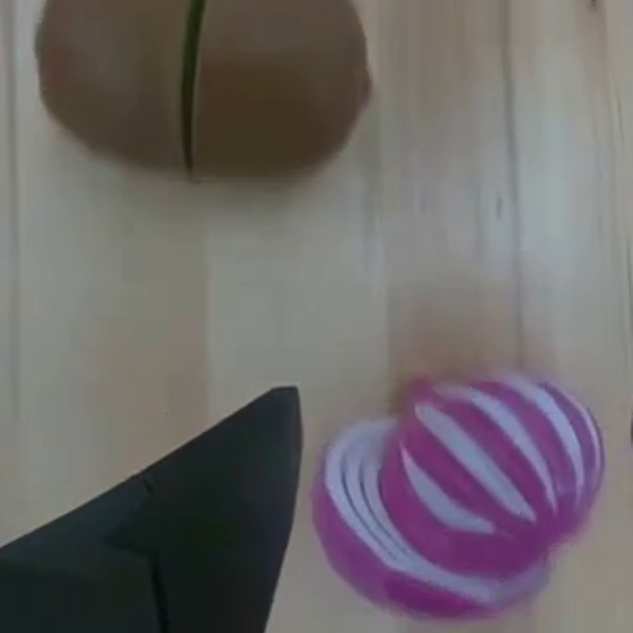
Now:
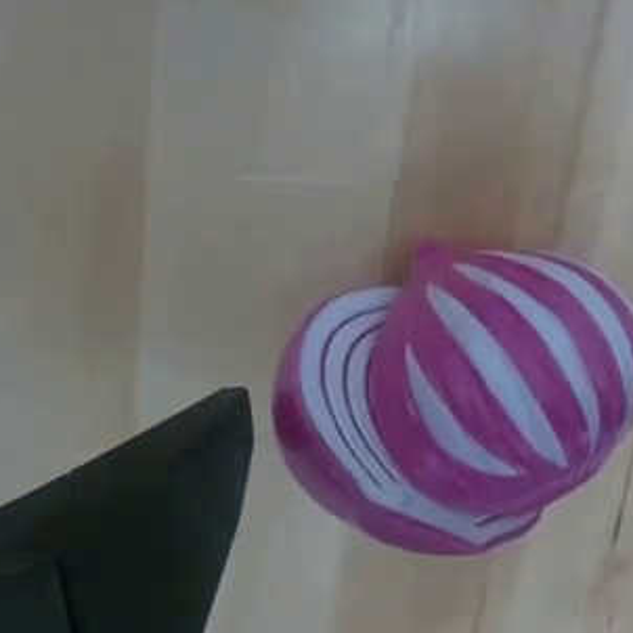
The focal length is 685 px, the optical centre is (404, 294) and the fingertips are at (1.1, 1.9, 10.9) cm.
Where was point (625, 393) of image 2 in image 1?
[573, 462]
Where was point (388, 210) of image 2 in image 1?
[387, 357]
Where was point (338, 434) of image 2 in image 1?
[361, 523]
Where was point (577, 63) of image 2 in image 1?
[507, 242]
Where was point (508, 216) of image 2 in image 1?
[478, 351]
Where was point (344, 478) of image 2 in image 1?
[368, 555]
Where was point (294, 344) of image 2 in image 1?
[321, 462]
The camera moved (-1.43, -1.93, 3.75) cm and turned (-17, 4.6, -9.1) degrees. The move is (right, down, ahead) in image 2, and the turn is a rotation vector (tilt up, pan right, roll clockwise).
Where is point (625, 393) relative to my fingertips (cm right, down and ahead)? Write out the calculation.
In image 1: (573, 462)
Lens distortion: small
Without the rotation = (573, 462) rotated by (17, -4.6, 9.1) degrees = (500, 274)
Disparity in x = 500 - 625 = -125 px
Pixels from centre = 500 - 404 = 96 px
Depth = (focal length * move right - pixels from centre * move ahead) / disparity = (685 * (-1.43) - 96 * 3.75) / (-125) = (-979.55 - 360) / (-125) = -1339.55 / (-125) = 10.7 cm
Right of the camera = (x - centre x) * depth / focal length = (625 - 404) * 10.7 / 685 = 3.5 cm
Down from the camera = (y - centre y) * depth / focal length = (393 - 294) * 10.7 / 685 = 1.5 cm
Offset = (right, down, depth) - fingertips = (3.5, 1.5, 10.7) - (1.1, 1.9, 10.9) = (2.4, -0.4, -0.2) cm
Between the fingers? maybe
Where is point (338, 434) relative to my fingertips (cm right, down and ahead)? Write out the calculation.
In image 1: (361, 523)
Lens distortion: small
Without the rotation = (361, 523) rotated by (17, -4.6, 9.1) degrees = (290, 300)
Disparity in y = 300 - 434 = -134 px
Pixels from centre = 300 - 294 = 6 px
Depth = (focal length * move down - pixels from centre * move ahead) / disparity = (685 * (-1.93) - 6 * 3.75) / (-134) = (-1322.05 - 22.5) / (-134) = -1344.55 / (-134) = 10.0 cm
Right of the camera = (x - centre x) * depth / focal length = (338 - 404) * 10.0 / 685 = -1.0 cm
Down from the camera = (y - centre y) * depth / focal length = (434 - 294) * 10.0 / 685 = 2.0 cm
Offset = (right, down, depth) - fingertips = (-1.0, 2.0, 10.0) - (1.1, 1.9, 10.9) = (-2.1, 0.1, -0.9) cm
Between the fingers? maybe
